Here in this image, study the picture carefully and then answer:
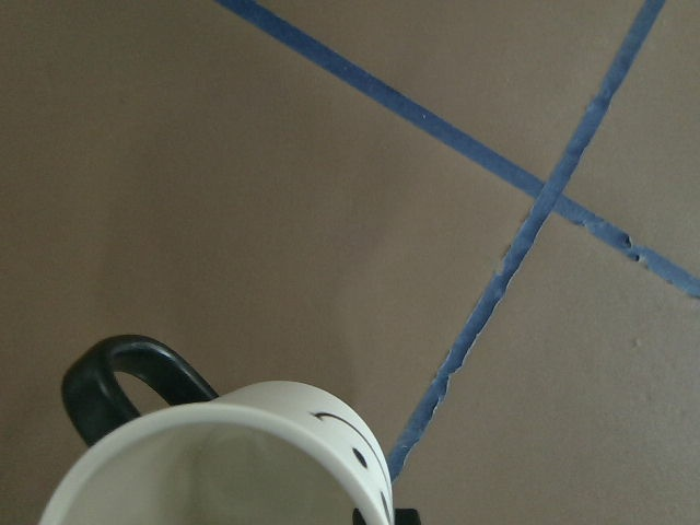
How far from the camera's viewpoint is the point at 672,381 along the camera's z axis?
0.809ft

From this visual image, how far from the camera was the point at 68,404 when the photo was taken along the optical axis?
130 millimetres

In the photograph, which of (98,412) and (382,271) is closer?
(98,412)

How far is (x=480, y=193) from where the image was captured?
23.9 cm

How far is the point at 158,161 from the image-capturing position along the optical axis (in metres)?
0.231

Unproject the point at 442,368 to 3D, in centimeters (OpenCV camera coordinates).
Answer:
(4.3, 4.8, 23.9)

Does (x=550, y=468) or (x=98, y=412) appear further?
(x=550, y=468)

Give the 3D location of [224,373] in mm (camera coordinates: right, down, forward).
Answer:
(-58, 49, 233)

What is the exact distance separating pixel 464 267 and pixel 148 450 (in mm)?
156

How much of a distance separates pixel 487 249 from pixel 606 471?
122 millimetres

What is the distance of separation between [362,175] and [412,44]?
2.59 inches

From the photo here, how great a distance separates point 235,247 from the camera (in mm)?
233

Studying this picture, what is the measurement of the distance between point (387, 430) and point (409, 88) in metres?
0.160

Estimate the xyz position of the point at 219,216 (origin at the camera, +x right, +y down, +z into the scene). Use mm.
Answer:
(-60, -23, 233)

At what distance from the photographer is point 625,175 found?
0.796ft

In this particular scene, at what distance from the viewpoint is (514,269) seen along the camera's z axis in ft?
0.788

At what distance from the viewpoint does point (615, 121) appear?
243 millimetres

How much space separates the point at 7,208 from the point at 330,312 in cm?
15.3

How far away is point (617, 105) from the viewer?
9.55 inches

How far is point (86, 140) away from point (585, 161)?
232 millimetres
